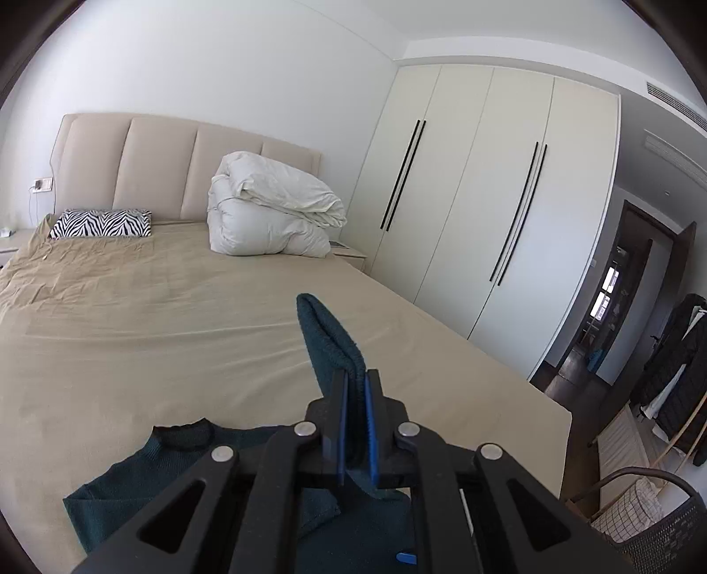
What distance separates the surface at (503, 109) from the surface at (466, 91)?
0.36 m or so.
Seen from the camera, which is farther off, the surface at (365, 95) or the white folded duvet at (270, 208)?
The surface at (365, 95) is further.
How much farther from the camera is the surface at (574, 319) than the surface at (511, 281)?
Looks like 1.11 m.
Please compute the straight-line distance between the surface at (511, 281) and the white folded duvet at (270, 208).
Just about 1.40 m.
